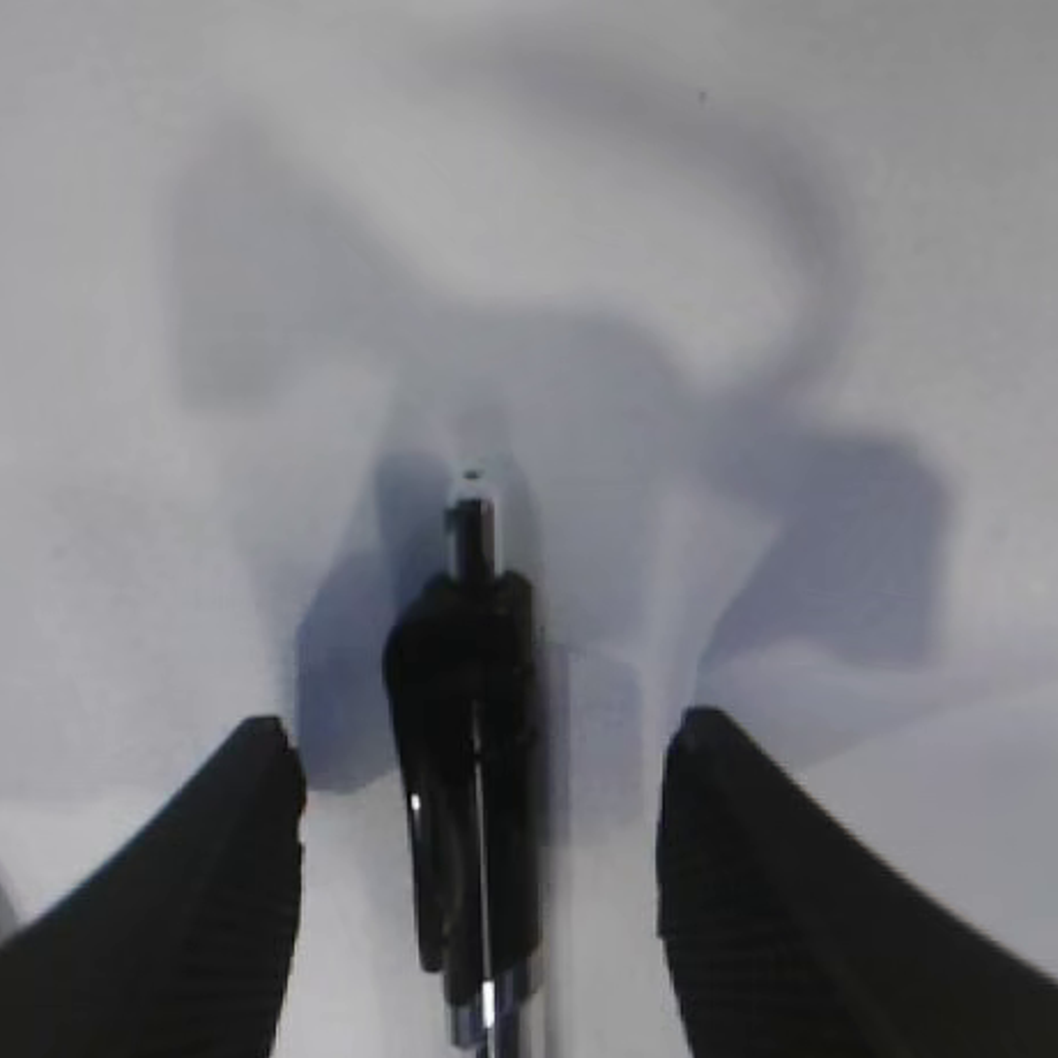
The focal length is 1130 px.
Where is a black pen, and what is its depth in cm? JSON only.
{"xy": [463, 645], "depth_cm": 11.5}
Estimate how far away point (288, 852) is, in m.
0.110
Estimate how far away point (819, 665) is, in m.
0.123
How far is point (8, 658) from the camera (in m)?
0.127
